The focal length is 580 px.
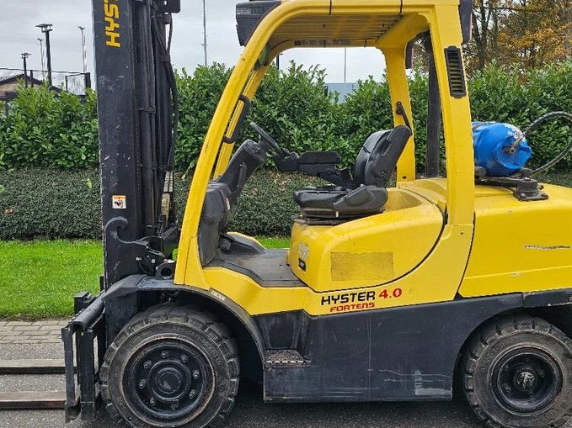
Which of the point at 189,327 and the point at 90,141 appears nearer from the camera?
the point at 189,327

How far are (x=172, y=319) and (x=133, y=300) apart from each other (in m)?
0.34

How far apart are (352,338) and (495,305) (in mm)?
899

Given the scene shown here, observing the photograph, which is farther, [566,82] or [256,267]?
[566,82]

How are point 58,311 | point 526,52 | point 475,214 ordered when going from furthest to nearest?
point 526,52, point 58,311, point 475,214

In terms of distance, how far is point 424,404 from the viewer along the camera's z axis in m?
4.06

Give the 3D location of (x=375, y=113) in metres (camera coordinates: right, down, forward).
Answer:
(1.51, -1.69, 9.73)

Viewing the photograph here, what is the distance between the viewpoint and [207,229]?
3.74m

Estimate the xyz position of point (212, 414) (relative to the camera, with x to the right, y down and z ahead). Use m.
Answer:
(-0.44, 1.21, 3.54)

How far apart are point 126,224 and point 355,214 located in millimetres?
1571

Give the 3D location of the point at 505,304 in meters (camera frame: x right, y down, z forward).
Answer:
(1.35, 0.56, 3.56)

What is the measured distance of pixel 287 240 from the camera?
8.99 m

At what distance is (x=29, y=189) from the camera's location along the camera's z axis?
9372 mm

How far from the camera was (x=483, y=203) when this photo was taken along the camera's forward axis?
11.7 ft

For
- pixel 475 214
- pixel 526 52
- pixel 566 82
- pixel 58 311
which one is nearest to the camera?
pixel 475 214

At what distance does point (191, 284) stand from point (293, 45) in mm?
1933

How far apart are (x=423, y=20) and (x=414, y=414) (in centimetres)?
255

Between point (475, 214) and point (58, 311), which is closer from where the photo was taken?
point (475, 214)

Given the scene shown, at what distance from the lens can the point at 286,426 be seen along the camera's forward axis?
3754 mm

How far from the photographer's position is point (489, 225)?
345 centimetres

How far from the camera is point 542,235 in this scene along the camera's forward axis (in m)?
3.51

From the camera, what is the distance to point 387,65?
4.57 metres

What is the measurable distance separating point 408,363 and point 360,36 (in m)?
2.29
